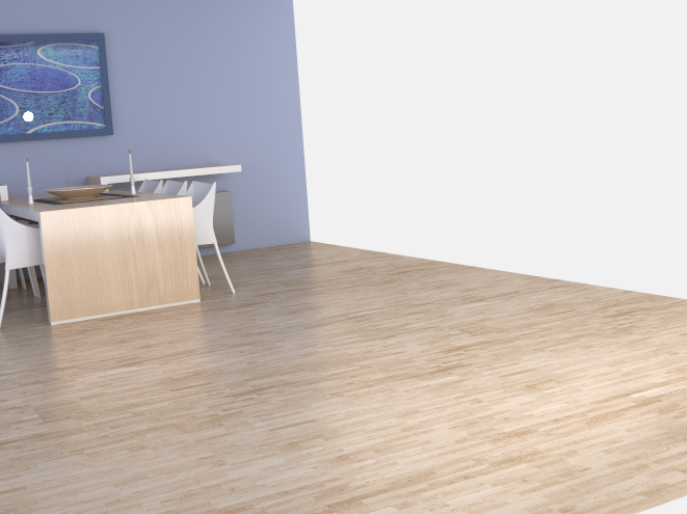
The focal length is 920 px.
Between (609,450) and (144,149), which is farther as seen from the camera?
(144,149)

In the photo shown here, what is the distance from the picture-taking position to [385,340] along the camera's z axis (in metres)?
4.77

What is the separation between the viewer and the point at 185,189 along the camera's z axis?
22.7ft

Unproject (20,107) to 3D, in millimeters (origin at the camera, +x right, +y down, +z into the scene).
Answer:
(-2752, -1272, 7681)

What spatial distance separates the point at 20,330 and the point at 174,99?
3401 mm

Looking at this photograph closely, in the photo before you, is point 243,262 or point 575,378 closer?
point 575,378

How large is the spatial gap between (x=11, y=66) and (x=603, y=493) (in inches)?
255

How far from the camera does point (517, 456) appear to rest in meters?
3.04

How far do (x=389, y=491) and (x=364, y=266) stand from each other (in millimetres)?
4559

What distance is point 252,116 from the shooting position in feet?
28.9

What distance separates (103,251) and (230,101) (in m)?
3.20

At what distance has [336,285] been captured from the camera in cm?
654

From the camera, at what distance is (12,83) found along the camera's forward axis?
25.0 feet

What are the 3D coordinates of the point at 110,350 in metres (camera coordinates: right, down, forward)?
(-1.25, 0.50, 4.93)

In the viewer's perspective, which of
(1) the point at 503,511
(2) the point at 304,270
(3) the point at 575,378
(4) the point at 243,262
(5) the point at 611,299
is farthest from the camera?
(4) the point at 243,262

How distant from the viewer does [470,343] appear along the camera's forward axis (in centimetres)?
458

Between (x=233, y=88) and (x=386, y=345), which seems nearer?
(x=386, y=345)

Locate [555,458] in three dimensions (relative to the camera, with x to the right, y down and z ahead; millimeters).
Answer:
(671, 638, 2997)

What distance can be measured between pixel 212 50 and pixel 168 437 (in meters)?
5.78

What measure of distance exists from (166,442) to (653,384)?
1901 mm

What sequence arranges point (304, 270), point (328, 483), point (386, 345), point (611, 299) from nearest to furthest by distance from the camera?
point (328, 483)
point (386, 345)
point (611, 299)
point (304, 270)

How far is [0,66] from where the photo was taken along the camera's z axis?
757 cm

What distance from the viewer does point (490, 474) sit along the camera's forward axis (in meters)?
2.90
